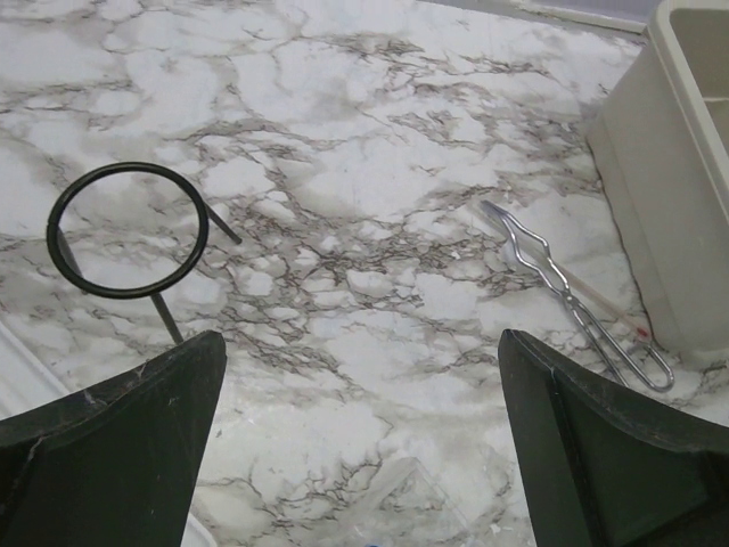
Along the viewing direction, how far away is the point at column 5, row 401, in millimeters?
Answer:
333mm
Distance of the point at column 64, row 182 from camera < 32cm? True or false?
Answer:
false
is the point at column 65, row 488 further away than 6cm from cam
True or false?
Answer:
true
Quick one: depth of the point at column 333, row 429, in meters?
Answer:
0.371m
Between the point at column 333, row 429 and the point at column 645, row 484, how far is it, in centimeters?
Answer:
32.1cm
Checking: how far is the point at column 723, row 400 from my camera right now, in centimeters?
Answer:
42.9cm
